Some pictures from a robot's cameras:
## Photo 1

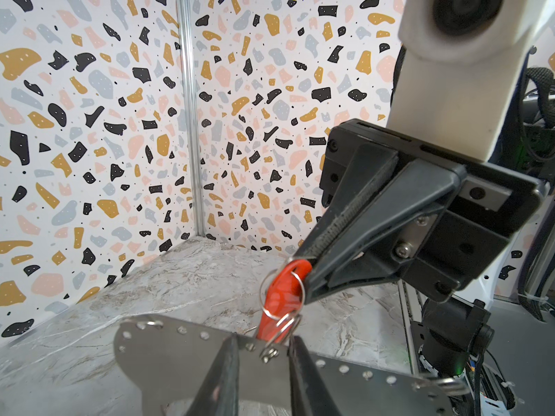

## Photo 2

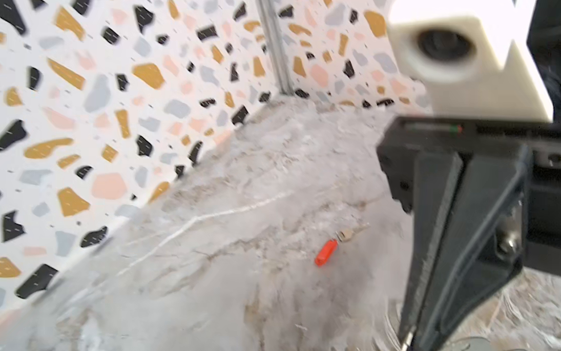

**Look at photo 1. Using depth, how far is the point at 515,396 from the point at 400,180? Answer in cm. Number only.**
54.6

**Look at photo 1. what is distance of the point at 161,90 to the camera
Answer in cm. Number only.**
72.5

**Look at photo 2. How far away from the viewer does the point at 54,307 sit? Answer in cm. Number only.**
57.1

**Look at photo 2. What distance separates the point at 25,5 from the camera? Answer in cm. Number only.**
54.6

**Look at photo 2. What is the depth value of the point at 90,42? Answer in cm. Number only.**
61.4

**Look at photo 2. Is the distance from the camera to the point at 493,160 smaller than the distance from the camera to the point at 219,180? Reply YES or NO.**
YES

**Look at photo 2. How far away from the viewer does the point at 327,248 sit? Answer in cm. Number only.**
50.4

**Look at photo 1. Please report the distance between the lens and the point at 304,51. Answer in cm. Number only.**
70.6

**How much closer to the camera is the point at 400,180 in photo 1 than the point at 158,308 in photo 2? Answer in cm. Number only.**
40.2

